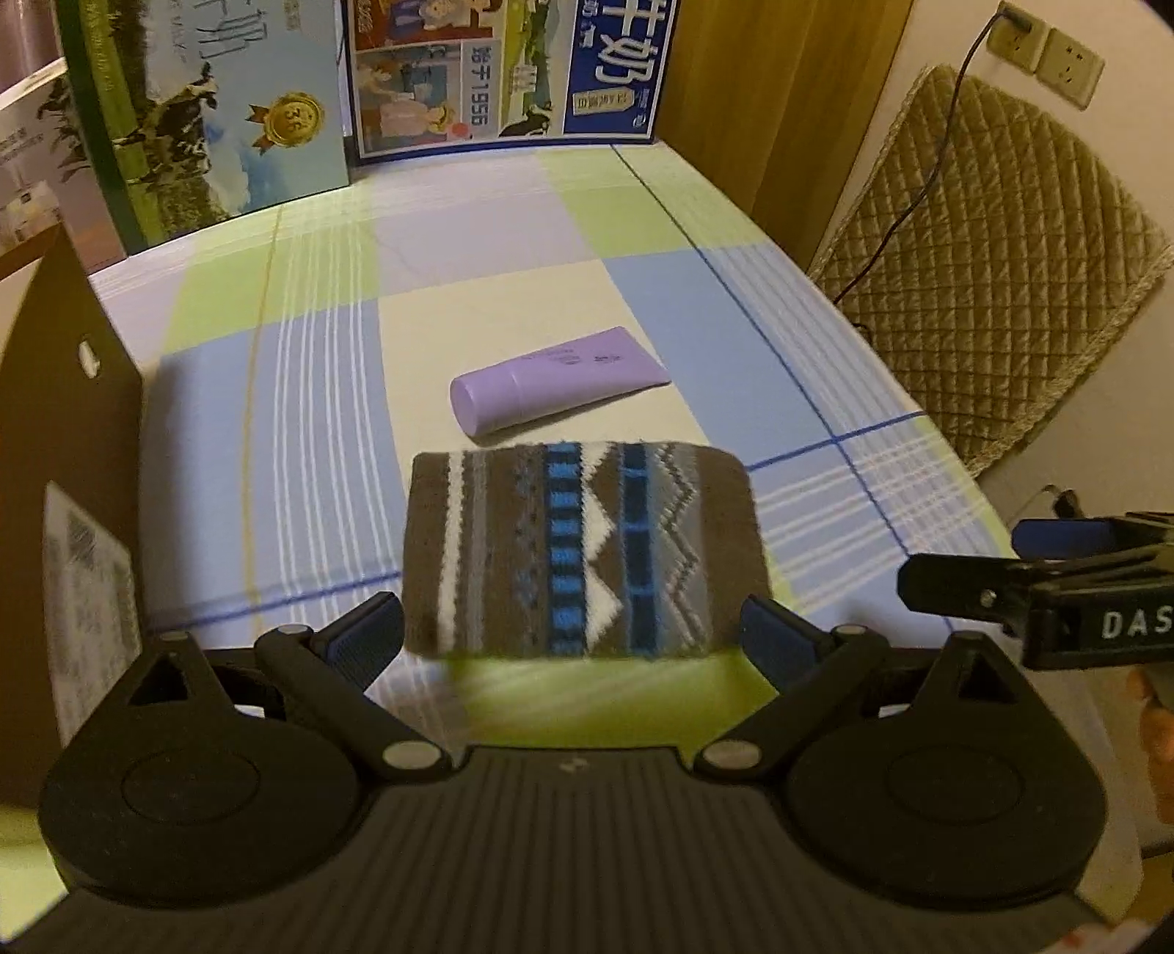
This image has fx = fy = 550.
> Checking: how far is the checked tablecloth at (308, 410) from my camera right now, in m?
About 0.25 meters.
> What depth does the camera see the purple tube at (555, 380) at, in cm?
About 25 centimeters.
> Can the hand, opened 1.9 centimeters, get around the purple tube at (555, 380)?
No.
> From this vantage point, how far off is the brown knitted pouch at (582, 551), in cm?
About 20 centimeters.
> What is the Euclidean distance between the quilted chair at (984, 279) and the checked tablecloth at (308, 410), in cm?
About 74 centimeters.
